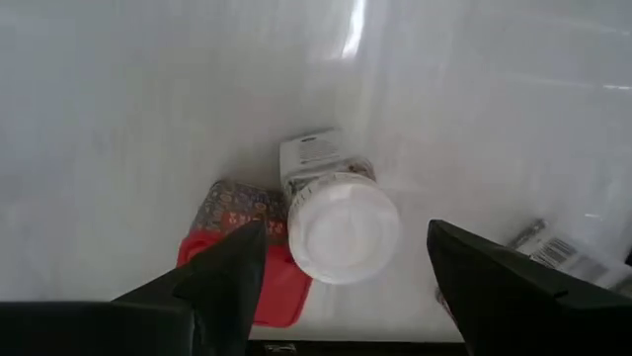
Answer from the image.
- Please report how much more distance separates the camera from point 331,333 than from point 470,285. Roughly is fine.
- 19 centimeters
